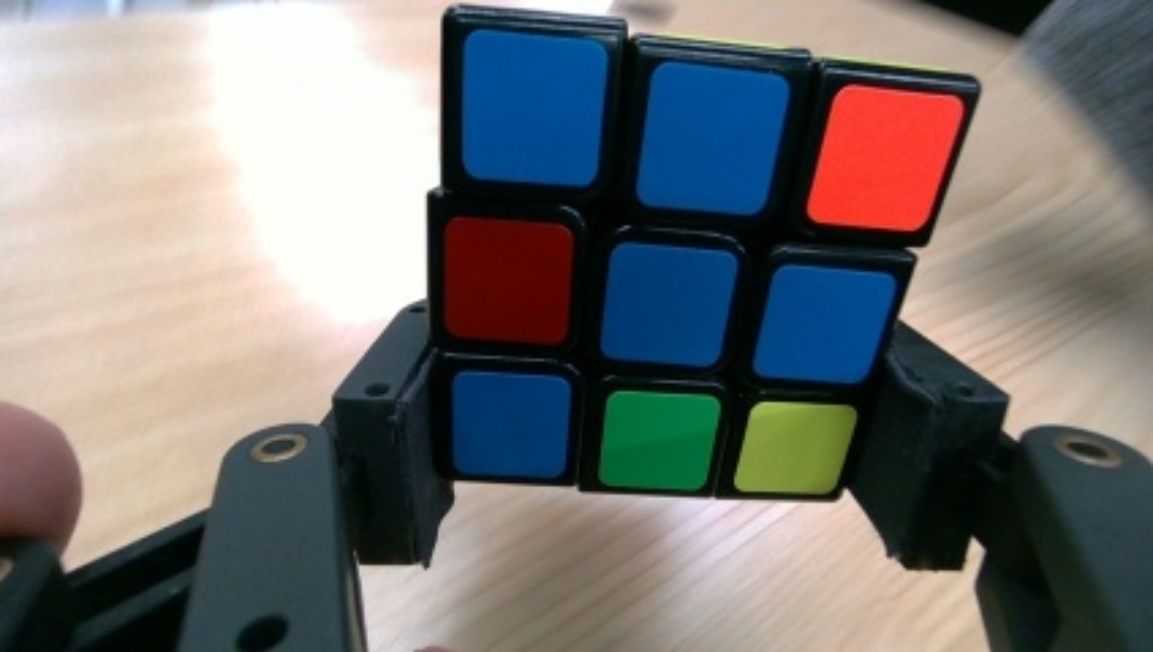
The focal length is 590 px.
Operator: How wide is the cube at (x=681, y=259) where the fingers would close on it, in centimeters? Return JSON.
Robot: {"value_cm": 1.6}
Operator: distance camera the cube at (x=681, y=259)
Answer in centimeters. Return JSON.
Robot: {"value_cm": 7.4}
